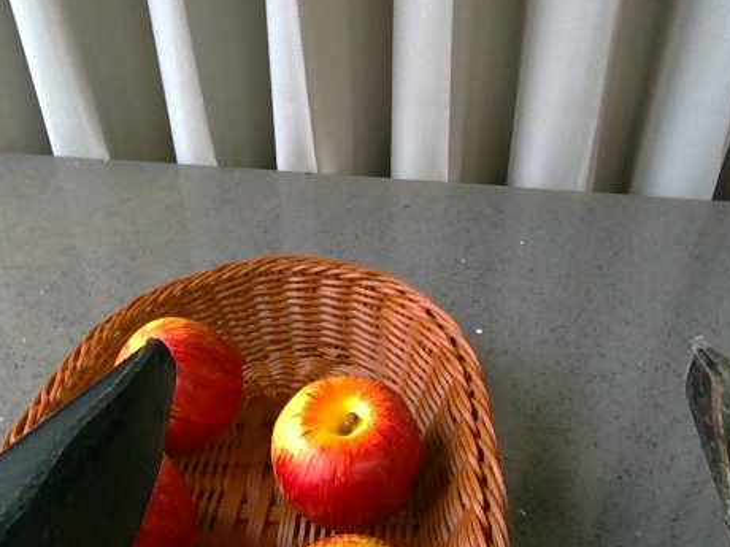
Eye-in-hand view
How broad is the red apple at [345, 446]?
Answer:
Probably around 71 millimetres.
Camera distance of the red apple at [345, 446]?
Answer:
I'd say 288 millimetres.
